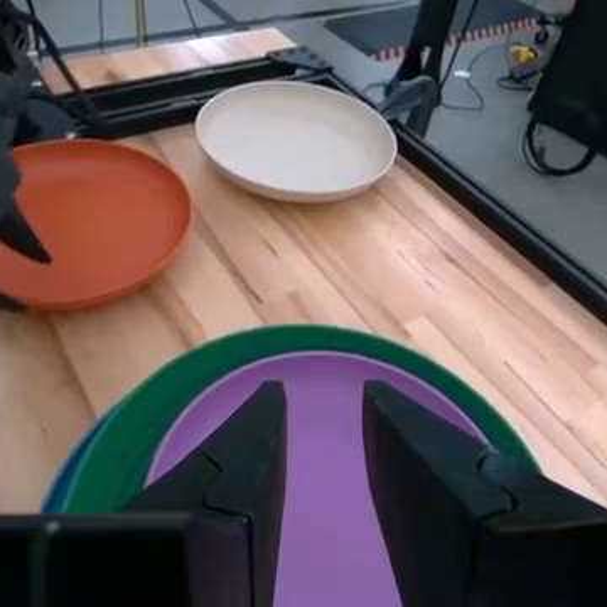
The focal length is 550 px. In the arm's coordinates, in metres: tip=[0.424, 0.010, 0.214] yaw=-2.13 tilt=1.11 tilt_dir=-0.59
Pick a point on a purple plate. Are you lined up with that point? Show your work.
Purple plate: at (326, 456)
Where the gripper would land if lowered vertically: below the picture
Error right in the picture ≈ 0.028 m
Error up in the picture ≈ 0.092 m
Picture right, in the arm's axes = (cos(yaw), sin(yaw)) = (cos(-2.13), sin(-2.13)) = (-0.531, -0.848)
Picture up, in the arm's axes = (-sin(yaw), cos(yaw)) = (0.848, -0.531)
Move = error right × picture right + error up × picture up = 0.028 × (-0.531, -0.848) + 0.092 × (0.848, -0.531) = (0.063, -0.073) m
New position = tip + move = (0.424, 0.010) + (0.063, -0.073) = (0.487, -0.063) m
Distance to move = √(0.063² + (-0.073)²) = 0.096 m
Lined up (within 0.02 m)? 0.096 ≥ 0.02, so no
